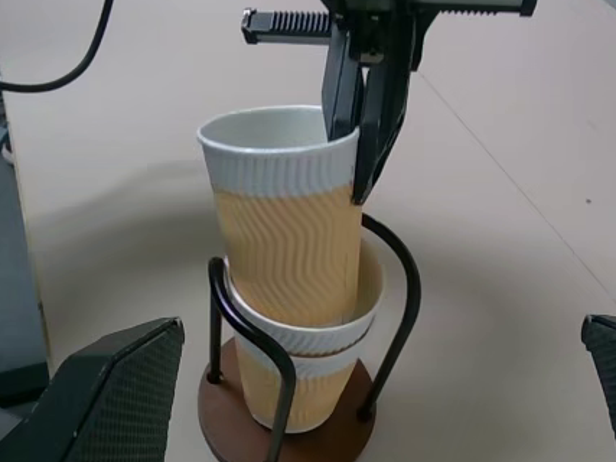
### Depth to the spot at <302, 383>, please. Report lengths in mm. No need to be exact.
Along the camera's viewing axis, the spot at <302, 383> is 265 mm out.

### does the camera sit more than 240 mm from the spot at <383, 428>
Yes

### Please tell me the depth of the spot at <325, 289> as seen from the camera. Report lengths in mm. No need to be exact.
The range from the camera to the spot at <325, 289> is 243 mm.

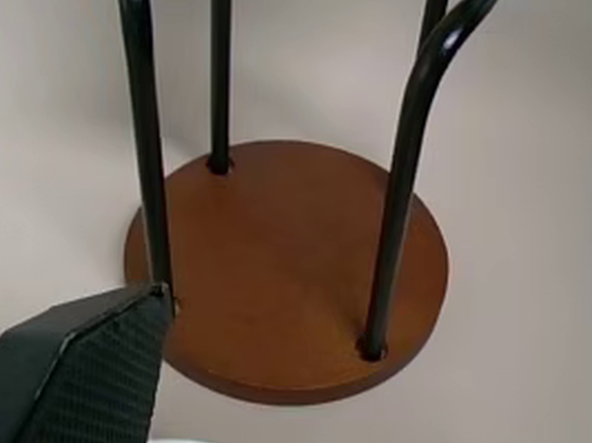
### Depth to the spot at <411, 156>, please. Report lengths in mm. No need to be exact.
Along the camera's viewing axis, the spot at <411, 156> is 208 mm out.

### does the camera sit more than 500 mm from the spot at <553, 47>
No

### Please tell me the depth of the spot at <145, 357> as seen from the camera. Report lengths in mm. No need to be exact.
The range from the camera to the spot at <145, 357> is 97 mm.

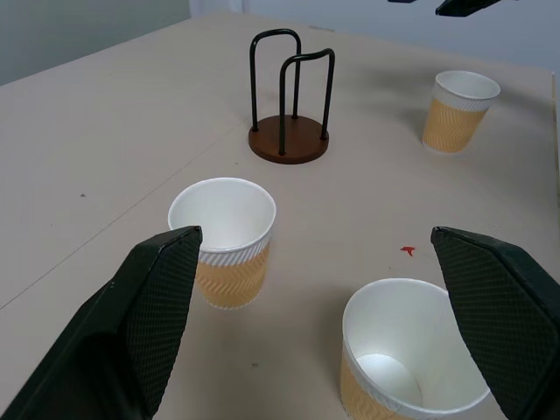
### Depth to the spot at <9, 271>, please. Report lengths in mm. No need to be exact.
Along the camera's viewing axis, the spot at <9, 271> is 302 mm out.

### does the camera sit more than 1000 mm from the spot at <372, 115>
No

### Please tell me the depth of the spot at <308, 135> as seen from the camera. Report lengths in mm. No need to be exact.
The range from the camera to the spot at <308, 135> is 440 mm.

